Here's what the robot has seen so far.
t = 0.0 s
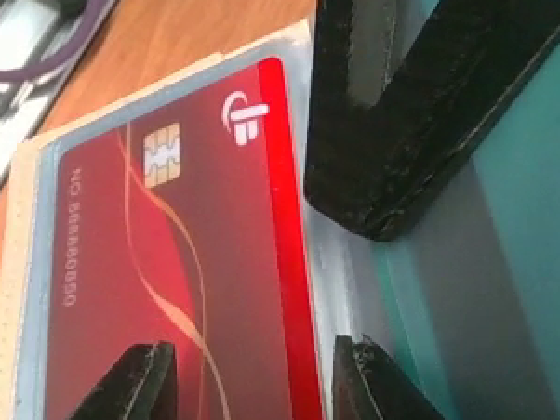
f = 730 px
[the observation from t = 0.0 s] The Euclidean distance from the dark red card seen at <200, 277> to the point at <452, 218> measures 1.6 inches.
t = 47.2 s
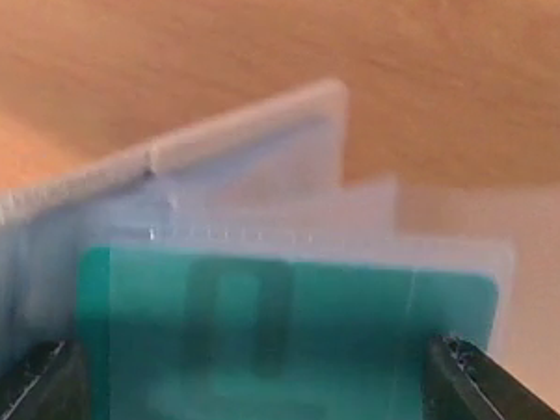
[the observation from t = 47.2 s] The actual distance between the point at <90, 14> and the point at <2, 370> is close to 12.5 inches.
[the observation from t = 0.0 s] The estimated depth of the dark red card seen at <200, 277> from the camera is 4.5 inches.
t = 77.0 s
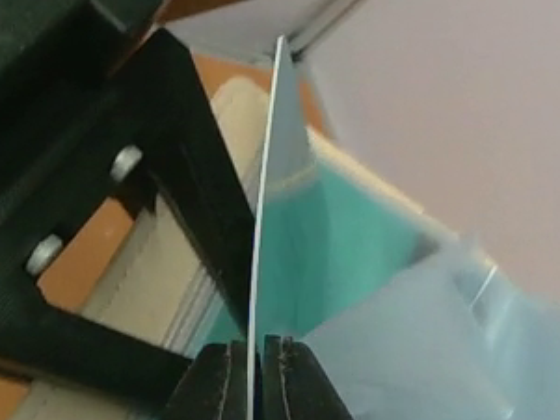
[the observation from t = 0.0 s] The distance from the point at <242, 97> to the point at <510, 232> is 2.2 inches.
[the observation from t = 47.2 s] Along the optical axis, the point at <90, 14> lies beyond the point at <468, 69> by 2.9 inches.
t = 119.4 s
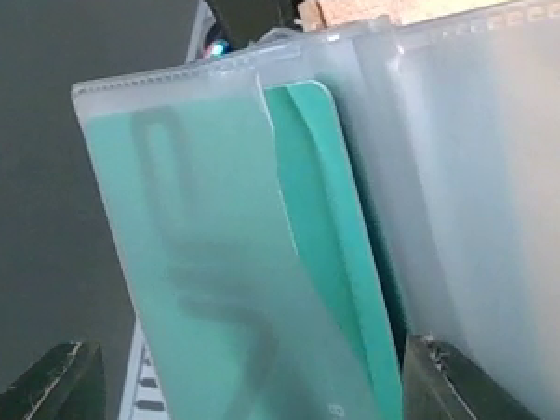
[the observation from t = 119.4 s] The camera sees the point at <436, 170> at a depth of 3.5 inches.
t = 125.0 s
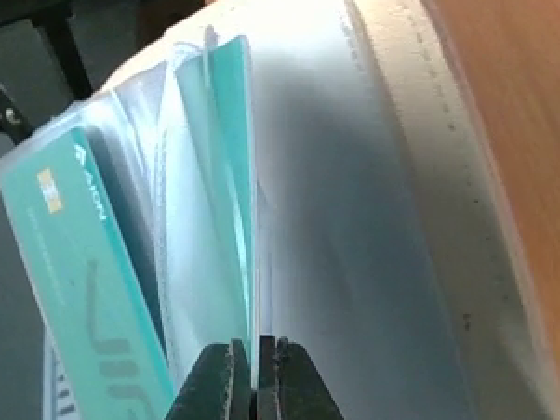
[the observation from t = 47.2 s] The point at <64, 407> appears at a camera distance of 3.7 inches.
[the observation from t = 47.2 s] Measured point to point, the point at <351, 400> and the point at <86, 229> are 1.7 inches apart.
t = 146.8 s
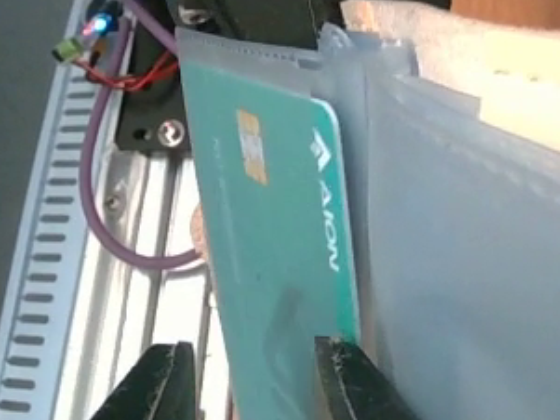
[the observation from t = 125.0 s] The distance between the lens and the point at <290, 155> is 5.1 inches.
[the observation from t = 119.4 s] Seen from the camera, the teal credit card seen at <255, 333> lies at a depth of 4.5 inches.
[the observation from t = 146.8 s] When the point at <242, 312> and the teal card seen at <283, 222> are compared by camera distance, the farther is the point at <242, 312>.
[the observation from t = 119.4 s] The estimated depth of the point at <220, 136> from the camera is 4.1 inches.
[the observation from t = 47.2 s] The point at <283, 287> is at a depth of 3.8 inches.
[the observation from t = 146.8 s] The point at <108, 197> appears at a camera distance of 15.9 inches.
